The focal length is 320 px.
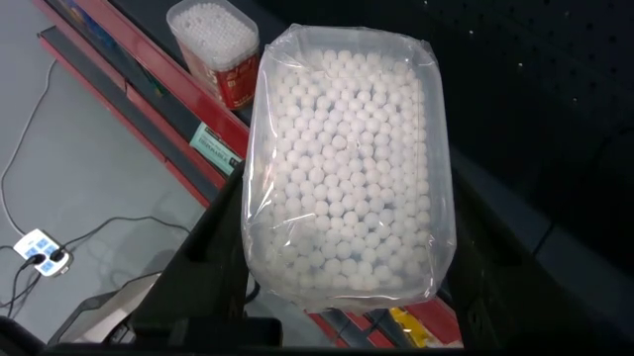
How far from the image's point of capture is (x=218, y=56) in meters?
0.304

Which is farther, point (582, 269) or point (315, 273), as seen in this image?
point (582, 269)

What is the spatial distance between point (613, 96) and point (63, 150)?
166.0 centimetres

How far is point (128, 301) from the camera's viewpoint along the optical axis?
93.8 centimetres

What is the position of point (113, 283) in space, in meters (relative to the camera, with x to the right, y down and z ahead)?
(-0.720, 0.381, 1.180)

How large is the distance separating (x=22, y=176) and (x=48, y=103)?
33.4 centimetres

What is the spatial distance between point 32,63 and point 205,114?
1.642 metres

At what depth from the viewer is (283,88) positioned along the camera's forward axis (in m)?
0.096

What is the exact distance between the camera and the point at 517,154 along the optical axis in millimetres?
355

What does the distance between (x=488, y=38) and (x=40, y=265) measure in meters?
1.483

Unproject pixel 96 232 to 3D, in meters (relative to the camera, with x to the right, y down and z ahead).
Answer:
(-0.817, 0.209, 1.236)

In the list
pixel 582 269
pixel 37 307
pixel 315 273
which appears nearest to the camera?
pixel 315 273

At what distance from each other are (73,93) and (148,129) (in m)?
0.556

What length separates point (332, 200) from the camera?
8.6cm

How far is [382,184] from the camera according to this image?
0.087 m

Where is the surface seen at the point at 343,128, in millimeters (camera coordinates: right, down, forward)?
(8, -14, 90)

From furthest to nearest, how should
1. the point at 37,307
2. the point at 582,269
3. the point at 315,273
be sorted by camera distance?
the point at 37,307, the point at 582,269, the point at 315,273

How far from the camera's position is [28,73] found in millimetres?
1467

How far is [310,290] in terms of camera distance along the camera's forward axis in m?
0.082

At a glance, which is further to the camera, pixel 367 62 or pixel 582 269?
pixel 582 269

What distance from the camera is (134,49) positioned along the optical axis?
0.434 meters

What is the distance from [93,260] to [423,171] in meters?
1.423

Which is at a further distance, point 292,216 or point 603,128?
point 603,128
